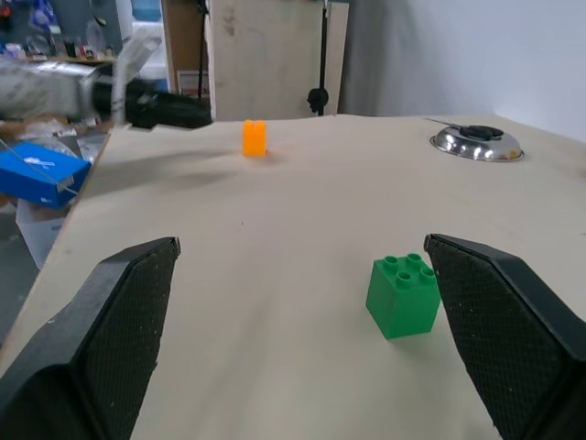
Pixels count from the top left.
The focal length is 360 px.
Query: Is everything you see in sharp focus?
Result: No, the robot arm at the upper left looks blurry.
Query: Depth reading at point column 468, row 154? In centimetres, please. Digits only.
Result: 55.4
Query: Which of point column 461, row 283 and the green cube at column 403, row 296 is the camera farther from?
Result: green cube at column 403, row 296
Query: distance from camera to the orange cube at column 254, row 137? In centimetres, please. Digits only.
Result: 48.8
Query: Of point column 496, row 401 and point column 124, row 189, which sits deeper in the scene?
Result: point column 124, row 189
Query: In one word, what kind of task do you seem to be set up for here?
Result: Grasping
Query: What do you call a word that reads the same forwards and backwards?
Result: A word that reads the same both ways is called a palindrome.
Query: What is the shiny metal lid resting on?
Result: The shiny metal lid is resting on the pale tabletop.
